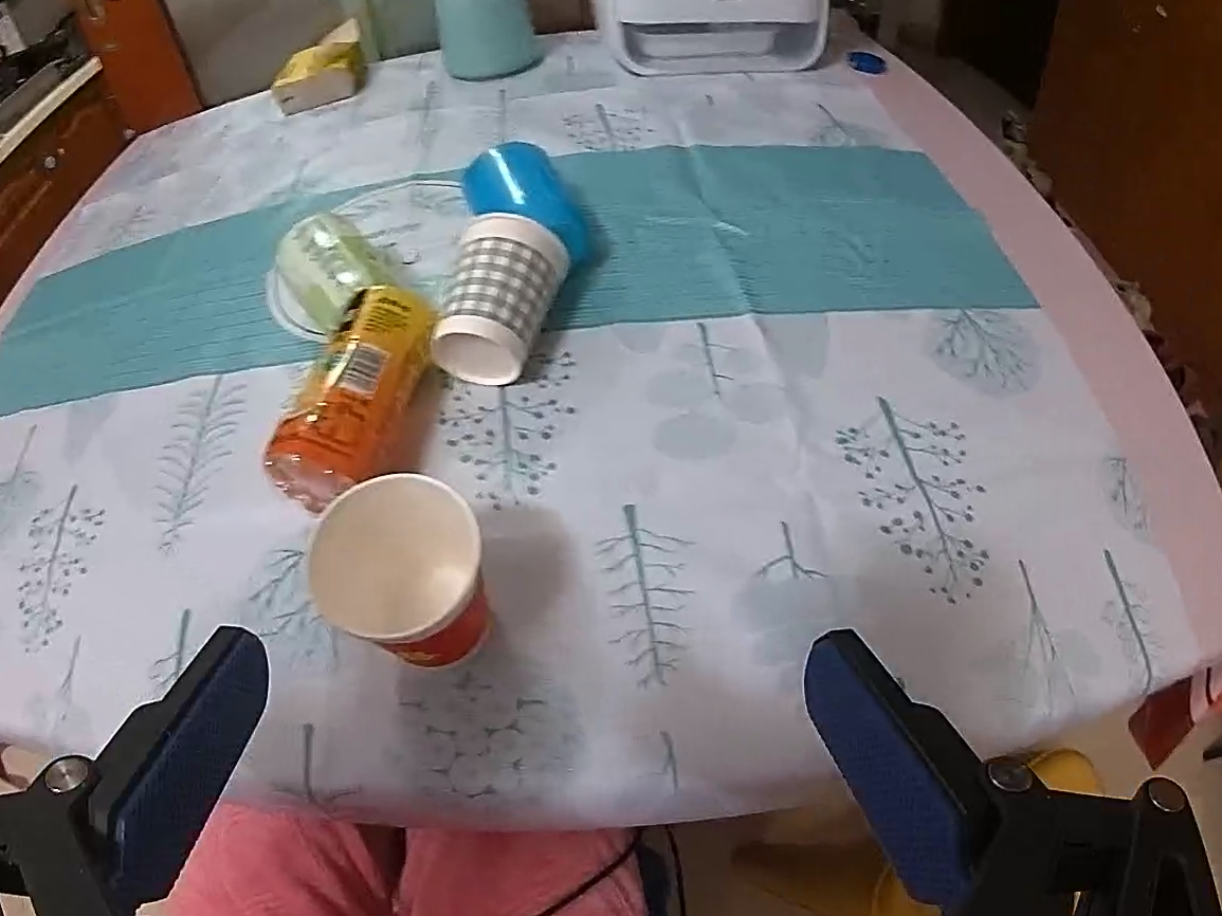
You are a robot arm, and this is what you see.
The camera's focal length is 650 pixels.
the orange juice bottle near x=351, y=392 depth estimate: 0.338 metres.
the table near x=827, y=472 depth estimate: 0.340 metres.
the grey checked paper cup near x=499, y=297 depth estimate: 0.372 metres.
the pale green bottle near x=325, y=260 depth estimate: 0.409 metres.
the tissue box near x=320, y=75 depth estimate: 0.706 metres.
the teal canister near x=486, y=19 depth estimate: 0.637 metres.
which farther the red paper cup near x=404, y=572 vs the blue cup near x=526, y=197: The blue cup.
